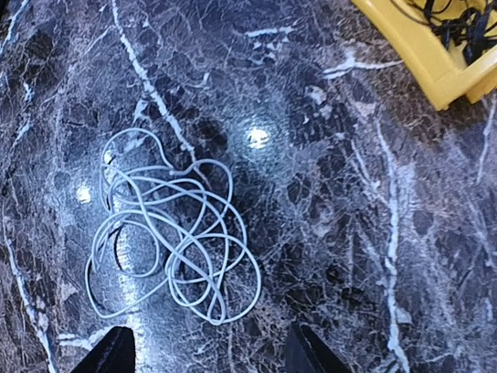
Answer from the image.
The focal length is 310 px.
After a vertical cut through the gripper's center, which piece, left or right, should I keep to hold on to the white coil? left
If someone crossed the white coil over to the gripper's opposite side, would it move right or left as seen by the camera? right
